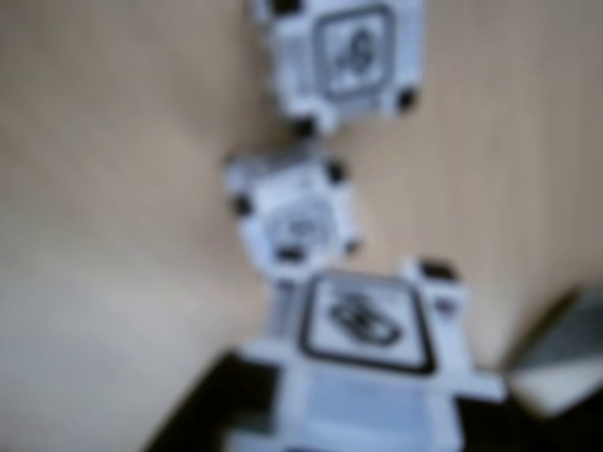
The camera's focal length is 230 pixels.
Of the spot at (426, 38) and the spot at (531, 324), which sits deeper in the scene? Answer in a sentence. Checking the spot at (426, 38) against the spot at (531, 324), the farther from the camera turns out to be the spot at (531, 324).
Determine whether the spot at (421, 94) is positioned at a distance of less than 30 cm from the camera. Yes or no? yes
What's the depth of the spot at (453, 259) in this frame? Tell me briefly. The spot at (453, 259) is at a depth of 16 cm.
